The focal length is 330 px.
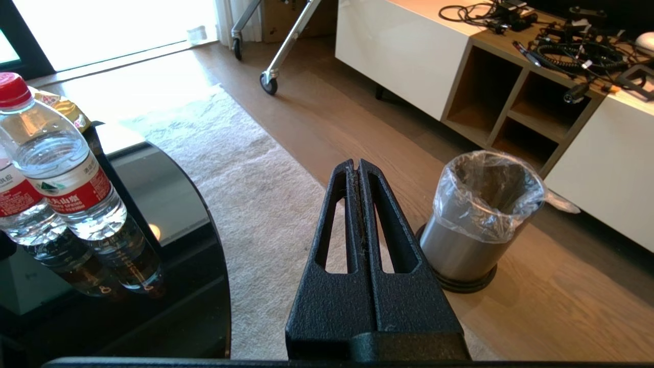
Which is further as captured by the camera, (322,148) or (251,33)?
(251,33)

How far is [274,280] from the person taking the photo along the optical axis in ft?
2.84

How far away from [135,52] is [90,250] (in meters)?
1.65

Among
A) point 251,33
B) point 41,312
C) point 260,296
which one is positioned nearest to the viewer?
point 41,312

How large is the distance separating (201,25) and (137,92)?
51.8 centimetres

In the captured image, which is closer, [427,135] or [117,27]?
[427,135]

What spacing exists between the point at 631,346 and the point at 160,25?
2166mm

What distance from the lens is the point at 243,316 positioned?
2.624ft

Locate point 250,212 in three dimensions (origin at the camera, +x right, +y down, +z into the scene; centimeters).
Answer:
(-23.2, 6.5, 101.6)

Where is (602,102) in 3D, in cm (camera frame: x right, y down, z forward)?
(64.0, -20.6, 77.0)

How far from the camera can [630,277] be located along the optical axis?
2.992 ft

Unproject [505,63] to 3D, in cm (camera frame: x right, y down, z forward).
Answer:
(60.8, -43.7, 113.2)

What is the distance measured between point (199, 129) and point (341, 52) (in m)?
0.69

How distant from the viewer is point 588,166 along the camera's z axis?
0.86 metres

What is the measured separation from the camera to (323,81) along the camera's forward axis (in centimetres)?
156.8

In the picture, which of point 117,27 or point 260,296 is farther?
point 117,27

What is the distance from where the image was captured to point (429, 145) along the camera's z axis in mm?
1277

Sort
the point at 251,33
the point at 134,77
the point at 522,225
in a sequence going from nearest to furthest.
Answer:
the point at 522,225, the point at 134,77, the point at 251,33

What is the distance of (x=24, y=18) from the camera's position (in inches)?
54.41

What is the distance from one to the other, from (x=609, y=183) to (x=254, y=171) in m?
1.01

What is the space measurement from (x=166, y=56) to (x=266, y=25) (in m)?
0.54

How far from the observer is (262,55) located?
171.1cm

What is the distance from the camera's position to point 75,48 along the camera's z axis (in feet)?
5.14
